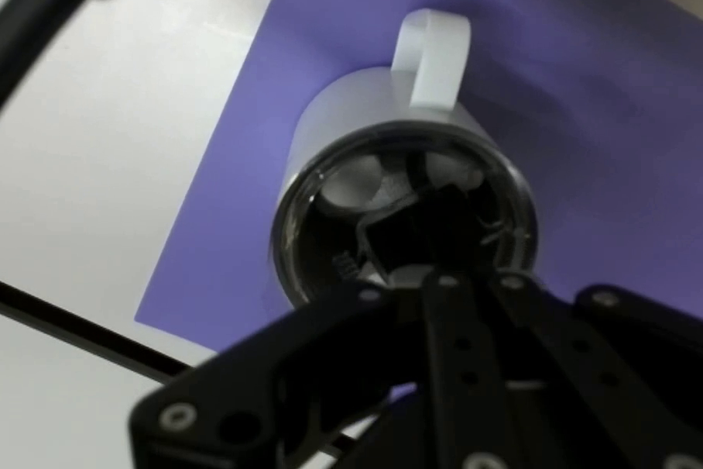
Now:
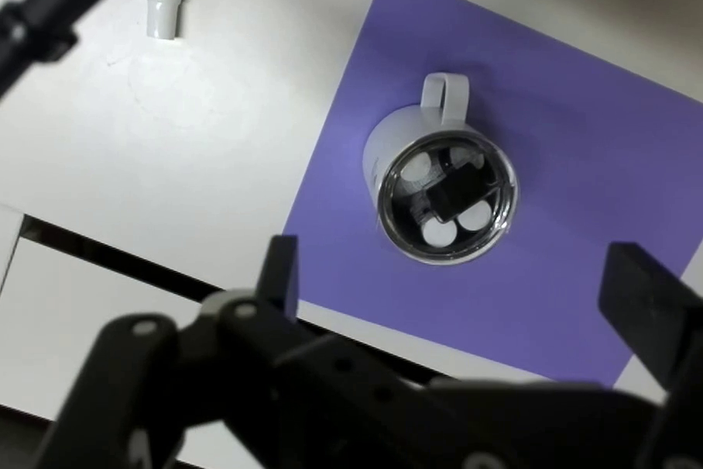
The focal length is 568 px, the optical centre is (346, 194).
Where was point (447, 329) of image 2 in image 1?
hidden
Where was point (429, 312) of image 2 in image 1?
hidden
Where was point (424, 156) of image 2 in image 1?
[373, 161]
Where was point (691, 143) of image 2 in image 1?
out of view
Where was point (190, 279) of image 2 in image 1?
[31, 294]
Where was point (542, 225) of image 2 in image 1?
[564, 268]
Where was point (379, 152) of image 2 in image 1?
[305, 141]
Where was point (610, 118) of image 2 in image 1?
[697, 118]
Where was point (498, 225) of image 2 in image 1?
hidden
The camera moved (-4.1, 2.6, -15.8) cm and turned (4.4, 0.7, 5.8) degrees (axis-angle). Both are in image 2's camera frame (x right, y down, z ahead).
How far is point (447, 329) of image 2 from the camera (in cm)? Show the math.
Same point in image 1: hidden, so can't triangulate
Depth by eye ≈ 48.3 cm
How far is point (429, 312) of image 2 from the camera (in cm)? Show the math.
Same point in image 1: hidden, so can't triangulate
Depth by eye ≈ 47.6 cm
